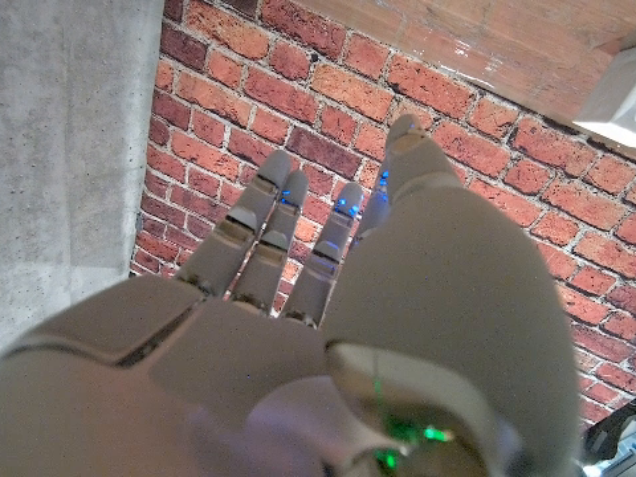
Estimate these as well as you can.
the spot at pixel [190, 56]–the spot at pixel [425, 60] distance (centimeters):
52.5
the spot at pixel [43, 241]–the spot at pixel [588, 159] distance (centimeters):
123.0
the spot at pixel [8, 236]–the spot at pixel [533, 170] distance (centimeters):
112.7
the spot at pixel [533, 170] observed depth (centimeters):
65.7
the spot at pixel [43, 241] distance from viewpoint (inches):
27.1
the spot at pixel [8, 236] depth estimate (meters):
0.611
